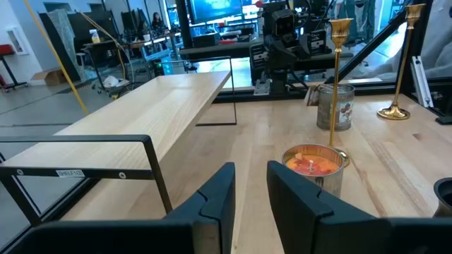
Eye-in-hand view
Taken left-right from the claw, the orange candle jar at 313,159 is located 10.6 cm to the right.
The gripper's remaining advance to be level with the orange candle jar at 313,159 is 18.4 cm.
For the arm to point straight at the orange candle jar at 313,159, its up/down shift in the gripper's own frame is 9.1 cm down.
